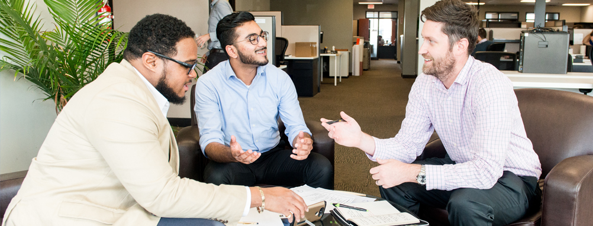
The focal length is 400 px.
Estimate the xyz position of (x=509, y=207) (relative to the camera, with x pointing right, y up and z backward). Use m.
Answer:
(0.74, -0.33, -1.39)

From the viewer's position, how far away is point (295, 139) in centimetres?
202

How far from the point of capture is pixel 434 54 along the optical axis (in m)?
1.59

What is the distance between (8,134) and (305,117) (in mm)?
3632

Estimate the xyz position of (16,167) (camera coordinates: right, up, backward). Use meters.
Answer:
(-1.53, -0.30, -2.21)

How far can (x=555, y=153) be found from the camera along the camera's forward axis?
169 centimetres

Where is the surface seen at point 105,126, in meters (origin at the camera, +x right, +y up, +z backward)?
(-0.48, -0.03, -1.00)

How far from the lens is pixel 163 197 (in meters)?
1.06

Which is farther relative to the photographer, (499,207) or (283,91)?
(283,91)

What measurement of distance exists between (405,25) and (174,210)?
1074 centimetres

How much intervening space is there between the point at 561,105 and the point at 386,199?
888mm

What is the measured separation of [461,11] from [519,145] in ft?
1.82

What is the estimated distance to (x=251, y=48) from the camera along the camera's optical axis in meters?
2.05

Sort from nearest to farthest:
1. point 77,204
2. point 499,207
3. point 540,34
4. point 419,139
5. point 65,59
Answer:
point 77,204 → point 499,207 → point 419,139 → point 65,59 → point 540,34

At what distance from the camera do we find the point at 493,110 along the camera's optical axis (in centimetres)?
141

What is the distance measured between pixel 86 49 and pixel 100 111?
1.39 meters

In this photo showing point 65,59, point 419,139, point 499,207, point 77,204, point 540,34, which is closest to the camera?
point 77,204

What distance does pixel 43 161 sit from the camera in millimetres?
1075

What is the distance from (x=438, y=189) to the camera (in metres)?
1.57

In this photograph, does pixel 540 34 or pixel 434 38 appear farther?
pixel 540 34

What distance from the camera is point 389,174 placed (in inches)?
57.0

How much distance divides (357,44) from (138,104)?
11026mm
